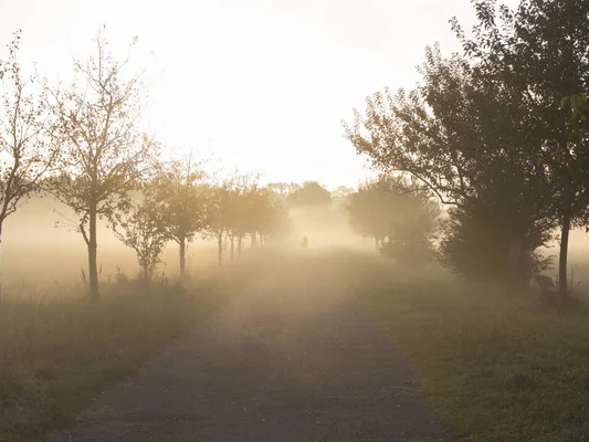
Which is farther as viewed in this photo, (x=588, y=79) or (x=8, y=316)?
(x=8, y=316)

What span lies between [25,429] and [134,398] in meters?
2.31

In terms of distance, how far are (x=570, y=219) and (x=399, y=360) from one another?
1317cm

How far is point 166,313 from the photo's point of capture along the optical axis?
59.2ft

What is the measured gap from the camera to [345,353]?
13826 mm

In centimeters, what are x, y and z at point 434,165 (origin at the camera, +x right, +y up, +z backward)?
(671, 267, -2336)

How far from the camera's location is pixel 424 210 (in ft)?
169

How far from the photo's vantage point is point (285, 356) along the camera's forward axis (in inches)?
532

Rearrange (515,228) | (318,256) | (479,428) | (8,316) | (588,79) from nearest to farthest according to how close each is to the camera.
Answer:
(479,428) → (588,79) → (8,316) → (515,228) → (318,256)

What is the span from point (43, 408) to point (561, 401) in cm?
908

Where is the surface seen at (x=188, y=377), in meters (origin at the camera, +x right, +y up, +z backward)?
(-2.48, -3.66, -11.54)

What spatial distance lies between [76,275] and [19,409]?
28.8 meters

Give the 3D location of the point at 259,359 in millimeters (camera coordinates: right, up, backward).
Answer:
(-946, -3720, -13192)

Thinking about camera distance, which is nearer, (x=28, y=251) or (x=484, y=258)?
(x=484, y=258)

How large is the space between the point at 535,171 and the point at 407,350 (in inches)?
351

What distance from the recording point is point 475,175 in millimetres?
22840

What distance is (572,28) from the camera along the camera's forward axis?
13.7 m

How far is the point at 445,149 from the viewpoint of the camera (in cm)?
2291

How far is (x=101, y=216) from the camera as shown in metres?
19.2

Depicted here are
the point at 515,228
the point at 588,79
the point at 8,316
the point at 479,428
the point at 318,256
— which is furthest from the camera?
the point at 318,256

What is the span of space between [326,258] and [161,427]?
174 feet

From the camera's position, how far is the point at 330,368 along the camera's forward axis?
12.3 m

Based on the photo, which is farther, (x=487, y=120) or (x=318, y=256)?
(x=318, y=256)
